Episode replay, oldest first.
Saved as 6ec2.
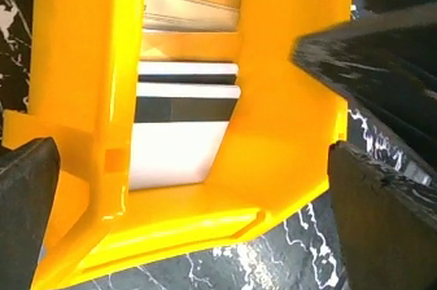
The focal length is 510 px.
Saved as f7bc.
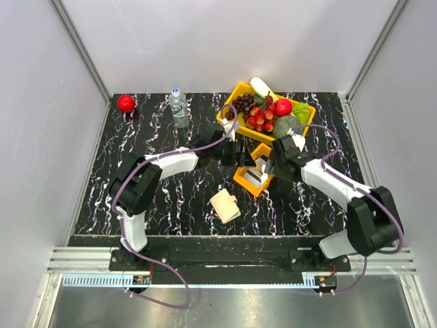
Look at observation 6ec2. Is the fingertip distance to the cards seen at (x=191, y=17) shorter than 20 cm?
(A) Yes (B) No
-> (A) Yes
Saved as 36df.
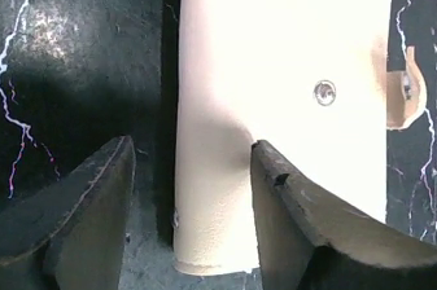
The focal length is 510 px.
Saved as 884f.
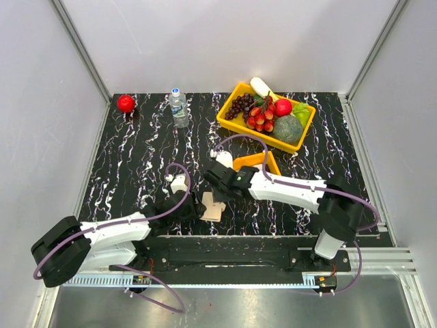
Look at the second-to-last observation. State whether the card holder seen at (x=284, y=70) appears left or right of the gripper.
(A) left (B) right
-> (B) right
